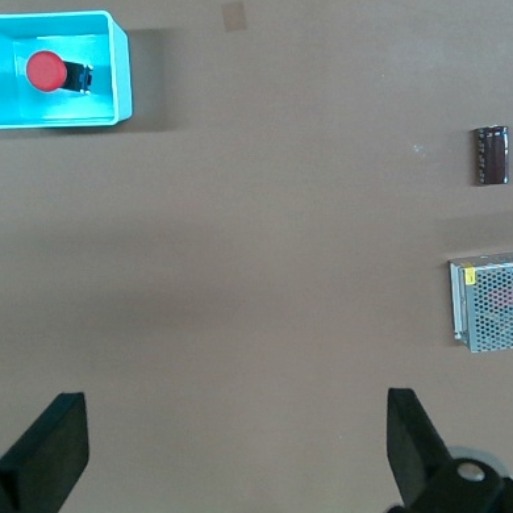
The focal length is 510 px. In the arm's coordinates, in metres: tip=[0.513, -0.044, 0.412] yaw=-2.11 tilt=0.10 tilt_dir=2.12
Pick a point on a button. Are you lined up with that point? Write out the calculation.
Button: at (45, 70)
Going straight down, the gripper lands at: (280, 199)
Error right in the image ≈ -0.221 m
Error up in the image ≈ 0.140 m
Image right, in the arm's axes = (cos(yaw), sin(yaw)) = (cos(-2.11), sin(-2.11)) = (-0.513, -0.858)
Image up, in the arm's axes = (-sin(yaw), cos(yaw)) = (0.858, -0.513)
Move = error right * image right + error up * image up = -0.221 * (-0.513, -0.858) + 0.140 * (0.858, -0.513) = (0.233, 0.118) m
Goal = tip + move = (0.513, -0.044) + (0.233, 0.118) = (0.746, 0.074) m
Length of the move = sqrt(0.233^2 + 0.118^2) = 0.261 m
Lined up (within 0.02 m)? 0.261 >= 0.02, so no
